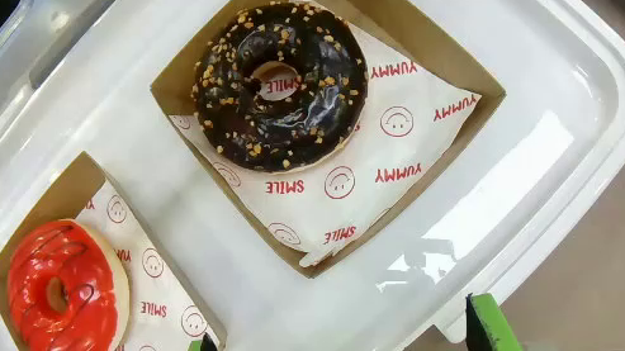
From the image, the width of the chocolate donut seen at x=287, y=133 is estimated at 0.09 m.
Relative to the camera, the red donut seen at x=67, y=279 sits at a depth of 0.25 m.
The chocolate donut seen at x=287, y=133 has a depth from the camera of 0.22 m.
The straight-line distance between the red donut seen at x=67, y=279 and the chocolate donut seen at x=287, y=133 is 0.16 m.
